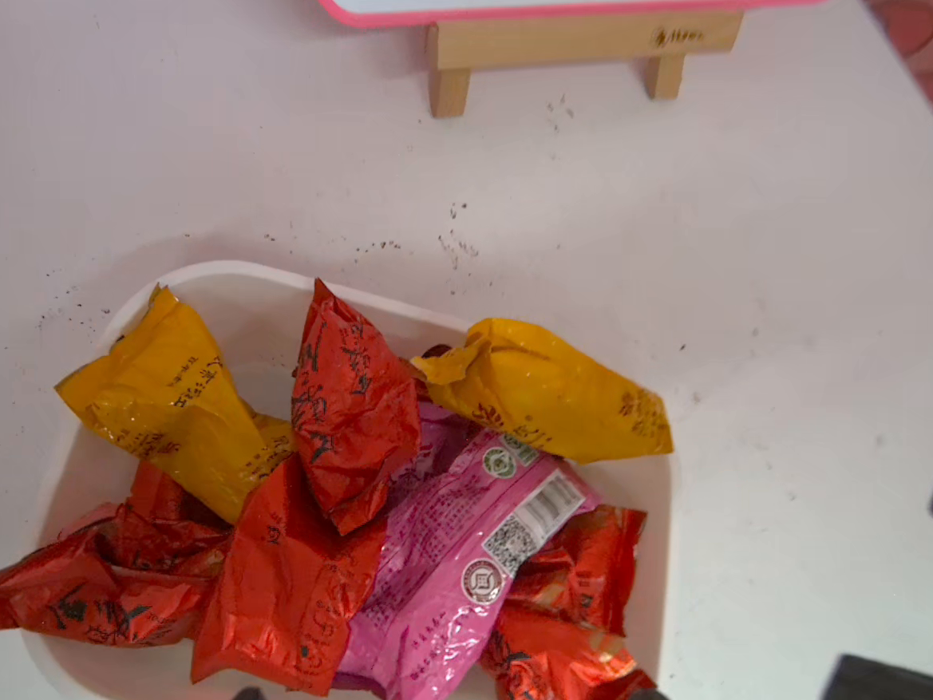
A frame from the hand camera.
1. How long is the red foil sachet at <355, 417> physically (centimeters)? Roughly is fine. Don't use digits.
eight centimetres
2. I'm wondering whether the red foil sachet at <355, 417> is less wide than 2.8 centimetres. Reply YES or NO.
NO
